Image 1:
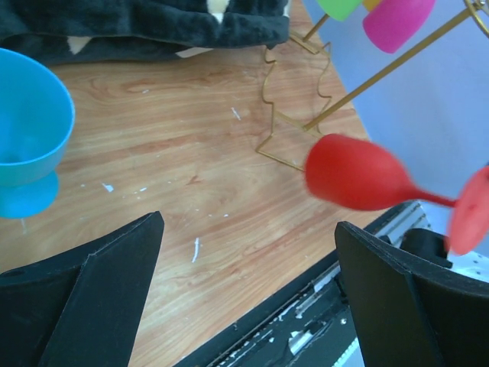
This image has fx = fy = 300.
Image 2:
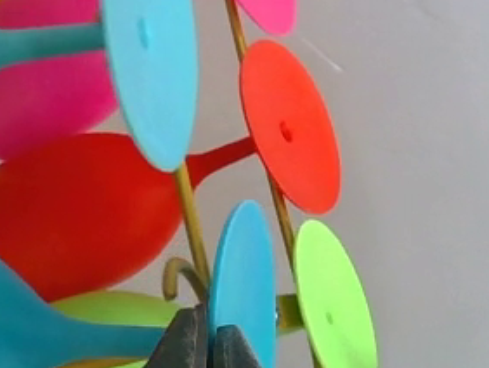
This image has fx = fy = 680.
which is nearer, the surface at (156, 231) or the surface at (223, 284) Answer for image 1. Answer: The surface at (156, 231).
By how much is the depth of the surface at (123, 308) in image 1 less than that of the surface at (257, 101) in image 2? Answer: 158mm.
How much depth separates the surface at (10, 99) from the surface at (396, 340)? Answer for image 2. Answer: 284mm.
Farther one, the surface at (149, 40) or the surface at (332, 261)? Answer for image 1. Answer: The surface at (332, 261).
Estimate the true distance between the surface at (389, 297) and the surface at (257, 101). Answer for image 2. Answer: 379mm.
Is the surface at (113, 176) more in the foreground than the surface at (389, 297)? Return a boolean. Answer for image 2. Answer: True
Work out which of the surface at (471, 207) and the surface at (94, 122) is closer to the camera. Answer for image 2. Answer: The surface at (94, 122).
